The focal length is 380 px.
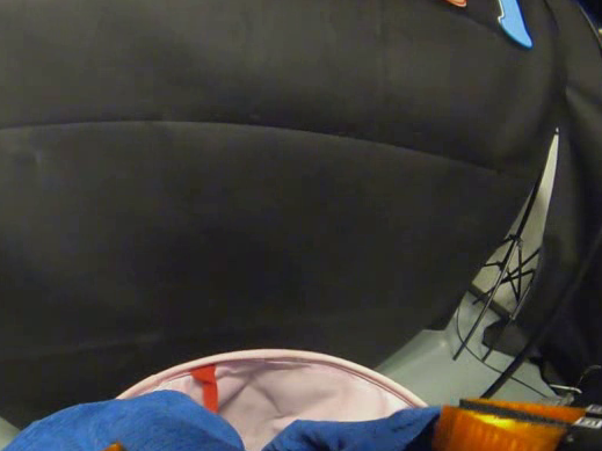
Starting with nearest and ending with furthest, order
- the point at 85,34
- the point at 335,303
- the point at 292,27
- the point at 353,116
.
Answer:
the point at 85,34, the point at 292,27, the point at 353,116, the point at 335,303

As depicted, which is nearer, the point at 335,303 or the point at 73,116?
the point at 73,116

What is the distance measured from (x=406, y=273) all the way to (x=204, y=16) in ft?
1.798

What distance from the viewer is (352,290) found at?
2.034ft

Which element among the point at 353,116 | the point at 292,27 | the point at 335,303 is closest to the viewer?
the point at 292,27

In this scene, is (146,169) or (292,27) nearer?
(146,169)

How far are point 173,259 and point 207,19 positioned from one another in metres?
0.340

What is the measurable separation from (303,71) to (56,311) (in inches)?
18.52

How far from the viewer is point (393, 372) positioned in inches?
35.68

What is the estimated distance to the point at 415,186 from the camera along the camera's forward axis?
0.583m

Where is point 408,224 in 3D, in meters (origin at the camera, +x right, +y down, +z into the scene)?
(0.183, -0.008, 0.607)

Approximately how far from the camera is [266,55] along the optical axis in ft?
1.359

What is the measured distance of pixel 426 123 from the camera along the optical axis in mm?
559

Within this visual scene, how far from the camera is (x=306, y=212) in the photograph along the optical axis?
0.501 m

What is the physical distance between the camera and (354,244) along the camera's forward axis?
0.573 m

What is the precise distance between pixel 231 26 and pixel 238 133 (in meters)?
0.157

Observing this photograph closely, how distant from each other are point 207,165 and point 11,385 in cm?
48.7

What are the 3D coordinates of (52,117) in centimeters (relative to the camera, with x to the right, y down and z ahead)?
(-24.0, -14.2, 31.0)

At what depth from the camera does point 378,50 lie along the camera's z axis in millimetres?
493

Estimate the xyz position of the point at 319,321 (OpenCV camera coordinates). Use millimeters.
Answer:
(38, 181, 620)

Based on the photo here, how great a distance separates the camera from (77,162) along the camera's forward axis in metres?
0.333

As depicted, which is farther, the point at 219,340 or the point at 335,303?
the point at 335,303

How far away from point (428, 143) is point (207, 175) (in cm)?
36.8
